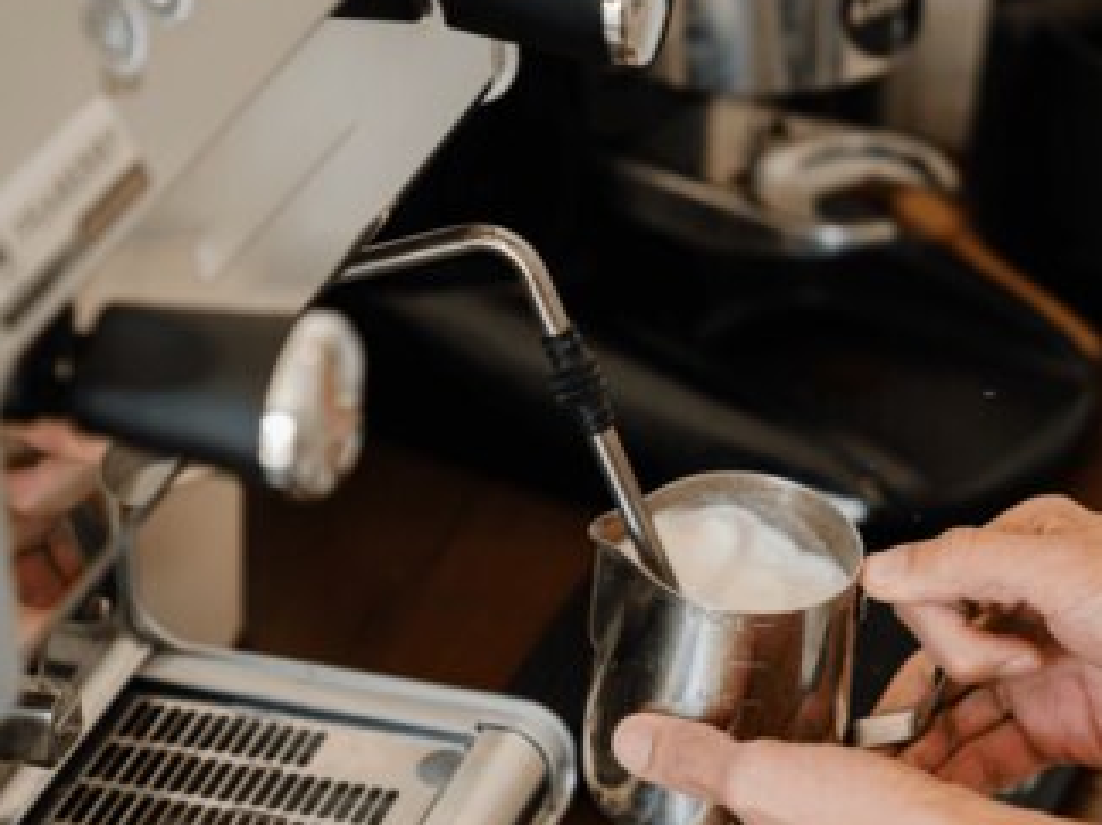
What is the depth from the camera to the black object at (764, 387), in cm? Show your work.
Edges: (373, 368), (1097, 401)
Actual size across the line of sight ~ 32.9 cm
Size in pixels = sqrt((1097 - 373)**2 + (401 - 368)**2) = 725 px
Focal length ~ 2550 px
Distance from the camera = focal length * actual size / size in pixels = 2550 * 32.9 / 725 = 115.7 cm
